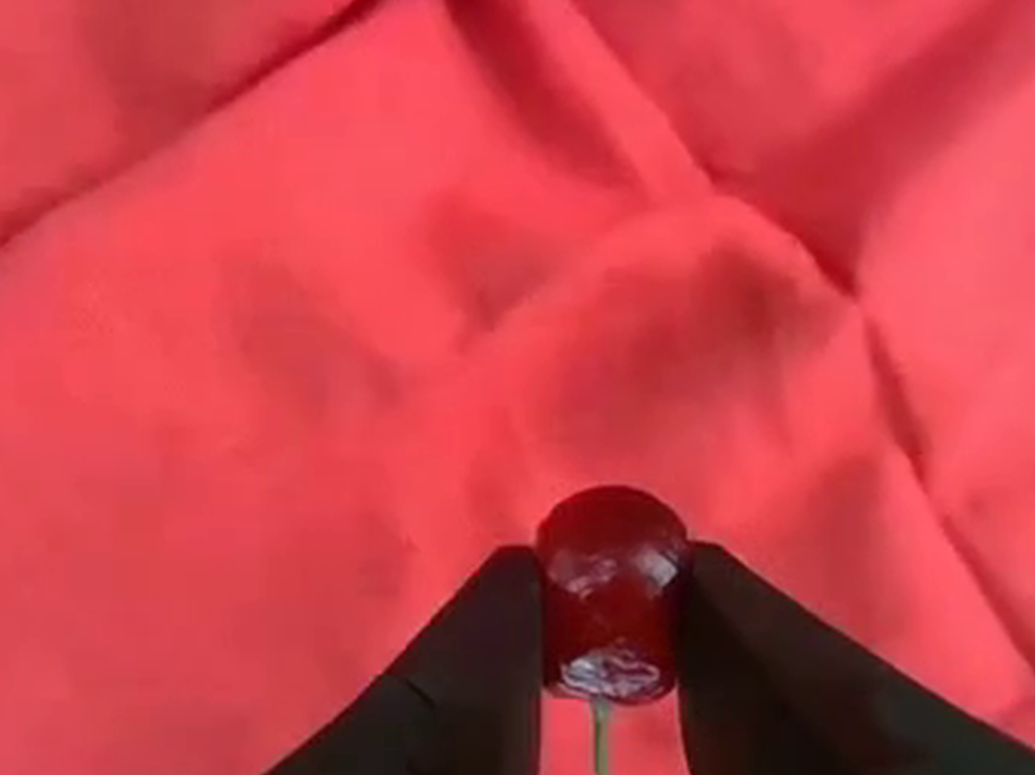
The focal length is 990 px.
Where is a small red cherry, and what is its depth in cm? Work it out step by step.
Location: (615, 550)
Endpoints: (612, 486), (612, 703)
Span in pixels = 703 - 486 = 217 px
Physical span ≈ 2.2 cm
Depth = focal length · physical span / span in pixels = 990 · 2.2 / 217 = 10.0 cm
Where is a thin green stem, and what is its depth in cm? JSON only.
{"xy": [602, 764], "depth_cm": 13.9}
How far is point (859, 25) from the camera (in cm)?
12.0
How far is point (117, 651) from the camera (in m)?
0.130
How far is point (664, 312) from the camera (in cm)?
12.6
